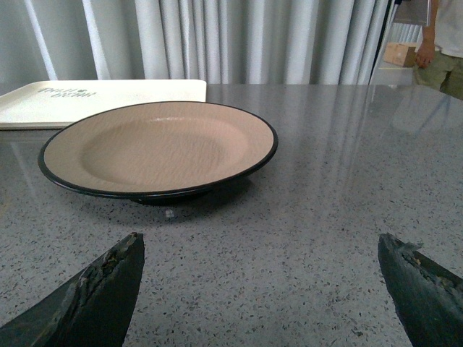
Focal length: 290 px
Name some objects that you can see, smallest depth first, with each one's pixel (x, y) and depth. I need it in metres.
1. beige plate with black rim: [153, 150]; 0.322 m
2. cream rectangular board: [45, 104]; 0.523 m
3. white curtain: [213, 41]; 0.643 m

